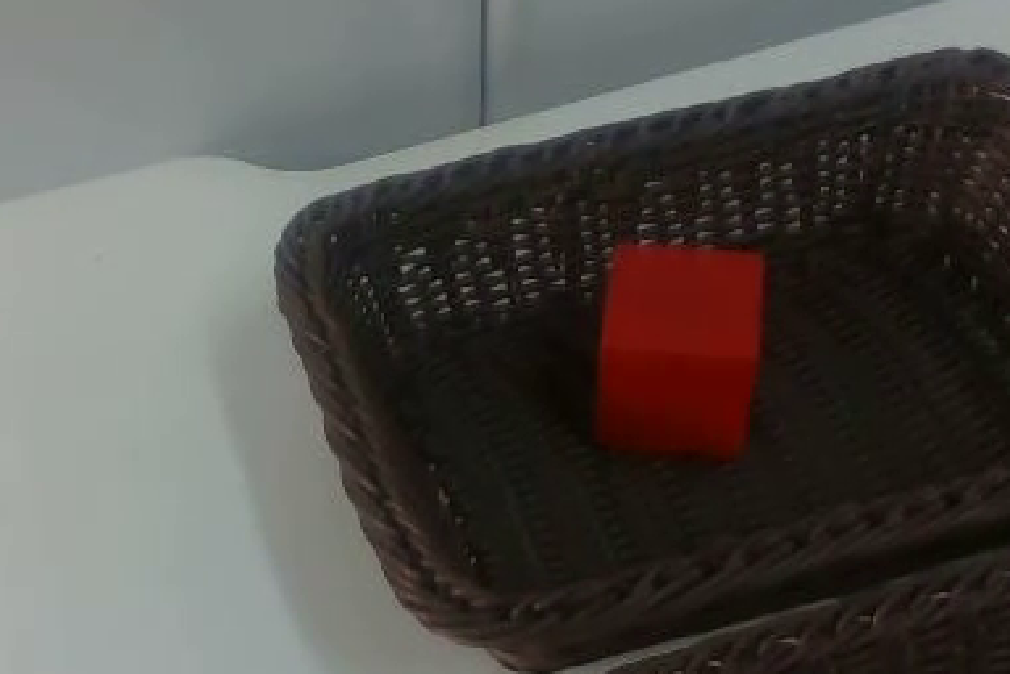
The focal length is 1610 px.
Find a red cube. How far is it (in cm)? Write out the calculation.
Location: (685, 306)
Edges: (673, 451), (687, 249)
Apparent span = sqrt((687 - 673)^2 + (451 - 249)^2) = 202 px
Physical span: about 6.6 cm
Depth = focal length * physical span / apparent span = 1610 * 6.6 / 202 = 52.6 cm
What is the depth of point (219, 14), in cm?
62.8
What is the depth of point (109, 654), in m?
0.528
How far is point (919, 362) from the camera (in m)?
0.575
